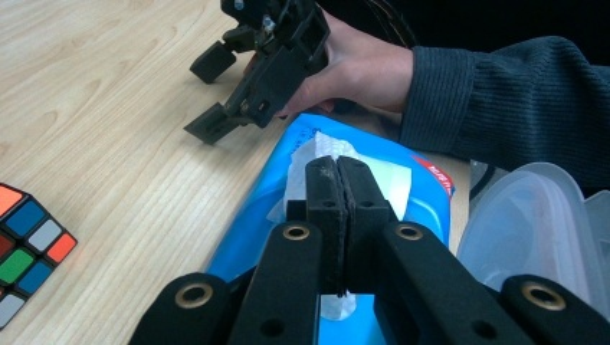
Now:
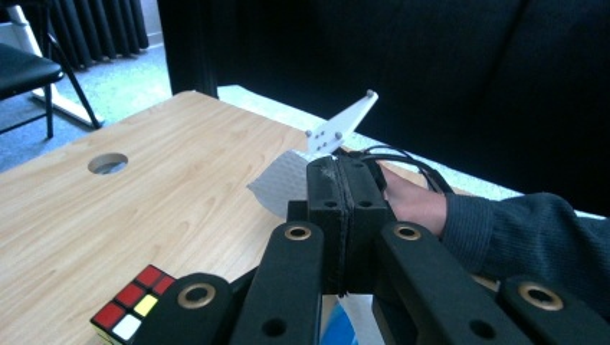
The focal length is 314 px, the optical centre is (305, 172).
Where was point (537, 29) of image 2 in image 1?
out of view
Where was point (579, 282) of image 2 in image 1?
[572, 148]
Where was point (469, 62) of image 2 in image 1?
out of view
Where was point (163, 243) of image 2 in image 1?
[15, 140]
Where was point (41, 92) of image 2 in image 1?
out of view
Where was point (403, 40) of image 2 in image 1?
out of view
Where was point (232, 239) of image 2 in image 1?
[123, 130]
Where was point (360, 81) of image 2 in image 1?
out of view
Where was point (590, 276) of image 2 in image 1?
[588, 139]
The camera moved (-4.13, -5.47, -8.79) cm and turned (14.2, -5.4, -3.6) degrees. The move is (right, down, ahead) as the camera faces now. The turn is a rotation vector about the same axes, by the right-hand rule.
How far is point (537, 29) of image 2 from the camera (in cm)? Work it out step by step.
In image 1: out of view, so can't triangulate
Depth by eye ~ 94.0 cm
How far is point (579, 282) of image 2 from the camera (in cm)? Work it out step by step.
In image 1: (572, 148)
Lens distortion: small
Corrected for the turn = (572, 148) rotated by (-14.2, 5.4, 3.6) degrees = (632, 248)
Parallax in x = 632 - 579 = 53 px
Pixels from centre = 632 - 305 = 327 px
Depth = (focal length * move right - pixels from centre * move ahead) / parallax = (314 * (-4.13) - 327 * (-8.79)) / 53 = (-1296.82 - (-2874.33)) / 53 = 1577.51 / 53 = 29.8 cm
